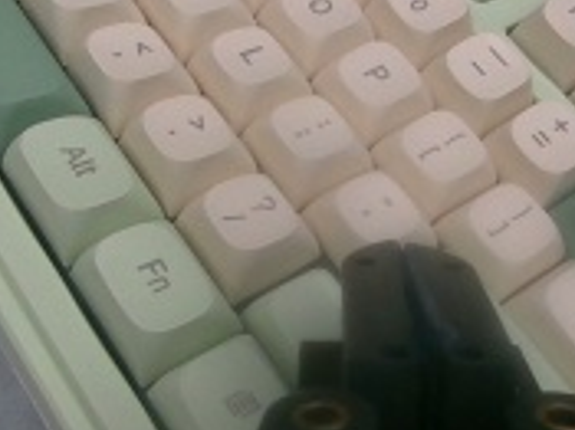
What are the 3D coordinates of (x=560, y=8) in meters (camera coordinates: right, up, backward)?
(0.056, 0.042, -0.147)

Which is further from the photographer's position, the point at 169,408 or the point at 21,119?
the point at 21,119

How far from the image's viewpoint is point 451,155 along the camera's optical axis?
0.13m

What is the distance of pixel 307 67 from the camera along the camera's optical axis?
139 mm

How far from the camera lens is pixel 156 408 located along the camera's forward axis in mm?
102

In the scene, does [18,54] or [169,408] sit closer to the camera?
[169,408]

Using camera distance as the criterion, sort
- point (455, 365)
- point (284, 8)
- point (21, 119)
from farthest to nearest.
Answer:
1. point (284, 8)
2. point (21, 119)
3. point (455, 365)

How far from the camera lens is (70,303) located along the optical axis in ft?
0.36

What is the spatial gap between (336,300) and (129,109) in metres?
0.05

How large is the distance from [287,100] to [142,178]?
0.096ft

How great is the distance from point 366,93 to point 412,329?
0.06 metres

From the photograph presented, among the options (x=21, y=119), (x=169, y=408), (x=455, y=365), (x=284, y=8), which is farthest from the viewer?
(x=284, y=8)

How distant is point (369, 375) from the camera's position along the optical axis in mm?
76

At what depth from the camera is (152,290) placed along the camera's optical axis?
105 mm

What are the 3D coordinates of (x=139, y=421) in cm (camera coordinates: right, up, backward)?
(-2.1, -2.9, -10.1)

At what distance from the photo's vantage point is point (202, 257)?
11.4 cm

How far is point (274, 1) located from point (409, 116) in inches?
1.39

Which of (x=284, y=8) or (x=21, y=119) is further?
(x=284, y=8)

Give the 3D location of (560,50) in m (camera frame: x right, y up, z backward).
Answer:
(0.055, 0.033, -0.144)

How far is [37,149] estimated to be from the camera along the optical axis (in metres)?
0.12

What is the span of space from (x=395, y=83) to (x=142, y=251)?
57 millimetres

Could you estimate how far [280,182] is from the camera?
0.12 m

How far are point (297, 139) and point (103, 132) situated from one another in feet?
0.10
